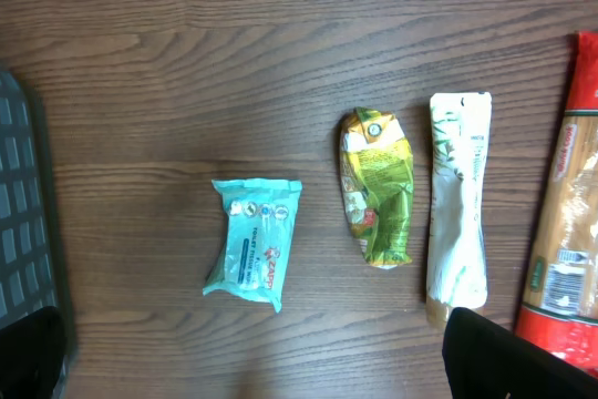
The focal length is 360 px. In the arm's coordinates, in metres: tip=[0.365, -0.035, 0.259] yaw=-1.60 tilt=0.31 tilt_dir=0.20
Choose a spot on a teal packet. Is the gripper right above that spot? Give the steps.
Teal packet: at (260, 200)
Spot straight below the gripper: (265, 196)
Gap right in the image ~ -0.005 m
Gap up in the image ~ -0.004 m
Image right, in the arm's axes = (cos(yaw), sin(yaw)) = (cos(-1.60), sin(-1.60)) = (-0.029, -1.000)
Image up, in the arm's axes = (-sin(yaw), cos(yaw)) = (1.000, -0.029)
Move = gap right * image right + gap up * image up = -0.005 * (-0.029, -1.000) + (-0.004) * (1.000, -0.029) = (-0.004, 0.005) m
Target = tip + move = (0.365, -0.035) + (-0.004, 0.005) = (0.361, -0.030) m
Length of the move = sqrt((-0.004)**2 + 0.005**2) = 0.006 m
Lined up (within 0.02 m)? 0.006 < 0.02, so yes
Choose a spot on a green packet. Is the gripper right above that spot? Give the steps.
Green packet: at (375, 151)
Spot straight below the gripper: (265, 196)
Gap right in the image ~ 0.090 m
Gap up in the image ~ 0.045 m
Image right, in the arm's axes = (cos(yaw), sin(yaw)) = (cos(-1.60), sin(-1.60)) = (-0.029, -1.000)
Image up, in the arm's axes = (-sin(yaw), cos(yaw)) = (1.000, -0.029)
Move = gap right * image right + gap up * image up = 0.090 * (-0.029, -1.000) + 0.045 * (1.000, -0.029) = (0.042, -0.091) m
Target = tip + move = (0.365, -0.035) + (0.042, -0.091) = (0.407, -0.126) m
Length of the move = sqrt(0.042**2 + (-0.091)**2) = 0.100 m
Lined up (within 0.02 m)? 0.100 >= 0.02, so no
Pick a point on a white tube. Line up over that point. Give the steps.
White tube: at (457, 287)
Spot straight below the gripper: (265, 196)
Gap right in the image ~ 0.170 m
Gap up in the image ~ -0.072 m
Image right, in the arm's axes = (cos(yaw), sin(yaw)) = (cos(-1.60), sin(-1.60)) = (-0.029, -1.000)
Image up, in the arm's axes = (-sin(yaw), cos(yaw)) = (1.000, -0.029)
Move = gap right * image right + gap up * image up = 0.170 * (-0.029, -1.000) + (-0.072) * (1.000, -0.029) = (-0.077, -0.168) m
Target = tip + move = (0.365, -0.035) + (-0.077, -0.168) = (0.288, -0.203) m
Length of the move = sqrt((-0.077)**2 + (-0.168)**2) = 0.185 m
Lined up before the move (within 0.02 m)? 0.185 >= 0.02, so no
